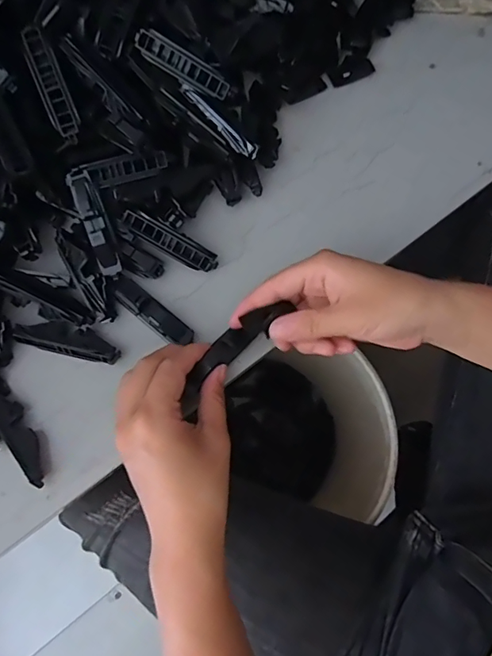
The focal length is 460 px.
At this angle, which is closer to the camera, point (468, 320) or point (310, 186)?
point (468, 320)

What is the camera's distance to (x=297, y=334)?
0.304m

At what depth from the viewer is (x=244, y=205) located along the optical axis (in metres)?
0.374

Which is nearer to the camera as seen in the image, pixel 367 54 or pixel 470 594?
pixel 470 594

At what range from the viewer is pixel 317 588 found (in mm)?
408

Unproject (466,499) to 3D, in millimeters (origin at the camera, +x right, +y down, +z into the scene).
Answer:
(202, 157, 427)

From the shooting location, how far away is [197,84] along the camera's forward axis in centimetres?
34.0

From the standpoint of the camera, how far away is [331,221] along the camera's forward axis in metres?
0.383

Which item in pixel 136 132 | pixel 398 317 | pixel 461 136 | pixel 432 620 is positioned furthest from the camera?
pixel 461 136

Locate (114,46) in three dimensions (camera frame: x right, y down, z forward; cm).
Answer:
(-9.7, -20.7, 33.2)

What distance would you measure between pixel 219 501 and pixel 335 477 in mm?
489

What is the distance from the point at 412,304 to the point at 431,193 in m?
0.152

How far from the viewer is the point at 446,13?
0.426 metres

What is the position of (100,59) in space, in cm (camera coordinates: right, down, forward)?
(-10.4, -19.2, 32.3)

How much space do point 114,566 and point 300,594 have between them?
0.172 m

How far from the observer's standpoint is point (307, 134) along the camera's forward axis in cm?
39.2

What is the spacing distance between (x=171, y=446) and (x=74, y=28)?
0.307 m

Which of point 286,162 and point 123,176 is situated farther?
point 286,162

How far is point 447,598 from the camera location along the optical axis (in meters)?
0.353

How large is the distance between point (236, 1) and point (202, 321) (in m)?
0.253

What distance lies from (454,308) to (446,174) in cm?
16.4

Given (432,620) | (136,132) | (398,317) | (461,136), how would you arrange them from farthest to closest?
(461,136)
(432,620)
(136,132)
(398,317)

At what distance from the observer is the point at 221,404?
305mm
